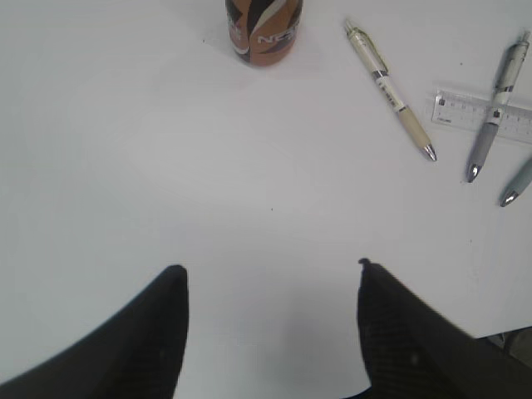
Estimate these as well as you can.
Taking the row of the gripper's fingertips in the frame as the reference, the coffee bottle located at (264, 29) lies above it.
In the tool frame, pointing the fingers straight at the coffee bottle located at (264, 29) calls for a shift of 0.5 cm to the left and 7.2 cm up.
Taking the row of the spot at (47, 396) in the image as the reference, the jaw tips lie above it.
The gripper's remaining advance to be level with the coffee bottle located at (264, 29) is 21.2 cm.
